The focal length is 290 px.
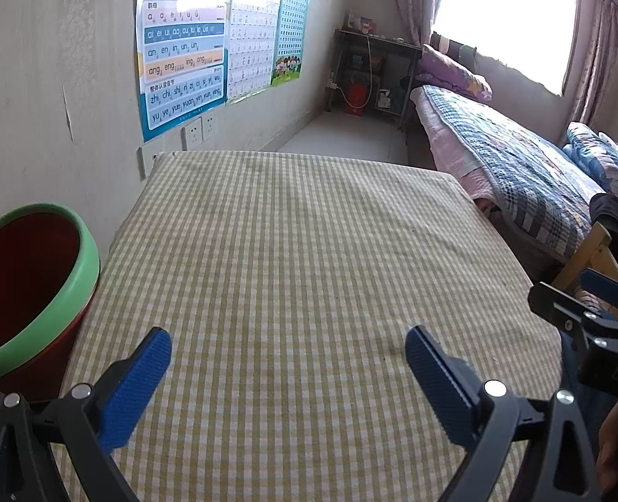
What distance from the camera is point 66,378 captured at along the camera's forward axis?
0.152m

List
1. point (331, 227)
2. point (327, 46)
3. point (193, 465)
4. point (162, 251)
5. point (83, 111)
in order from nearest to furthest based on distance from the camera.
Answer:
point (193, 465) → point (162, 251) → point (331, 227) → point (83, 111) → point (327, 46)

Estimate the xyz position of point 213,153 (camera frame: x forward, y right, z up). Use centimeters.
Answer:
(43.9, -15.7, 16.2)

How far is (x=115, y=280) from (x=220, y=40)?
2.675ft

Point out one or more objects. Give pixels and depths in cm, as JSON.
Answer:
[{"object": "table", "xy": [291, 258], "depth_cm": 29.5}]

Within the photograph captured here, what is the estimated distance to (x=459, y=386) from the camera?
69mm

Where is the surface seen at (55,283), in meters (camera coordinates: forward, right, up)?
(0.306, -0.378, -0.050)

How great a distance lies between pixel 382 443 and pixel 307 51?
1.790 m

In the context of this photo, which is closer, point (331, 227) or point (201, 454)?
point (201, 454)

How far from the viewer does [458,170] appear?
23.49 inches

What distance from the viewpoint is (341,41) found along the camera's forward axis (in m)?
1.929

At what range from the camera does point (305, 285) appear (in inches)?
10.69

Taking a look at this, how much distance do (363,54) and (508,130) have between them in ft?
4.964

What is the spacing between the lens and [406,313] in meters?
0.263

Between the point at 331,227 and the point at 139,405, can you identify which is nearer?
the point at 139,405

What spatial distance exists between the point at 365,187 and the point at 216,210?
0.220 m

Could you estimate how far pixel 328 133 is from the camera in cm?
179.6

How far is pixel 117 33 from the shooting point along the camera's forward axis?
1.152 feet
